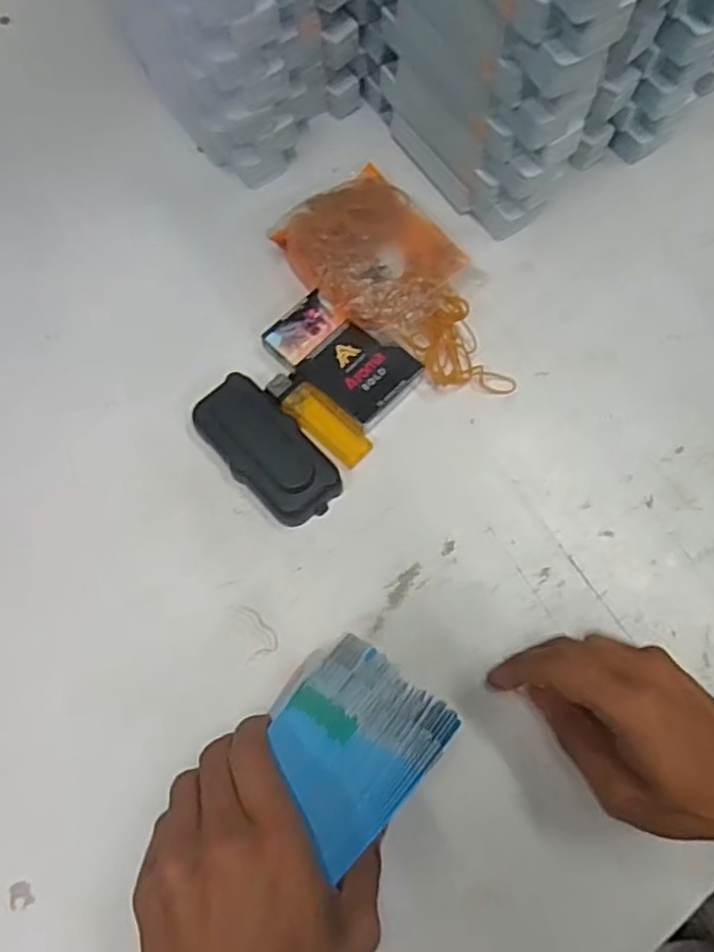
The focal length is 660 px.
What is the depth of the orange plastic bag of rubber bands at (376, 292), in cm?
46.0
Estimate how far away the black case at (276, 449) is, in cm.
42.9
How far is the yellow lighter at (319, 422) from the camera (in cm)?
44.4
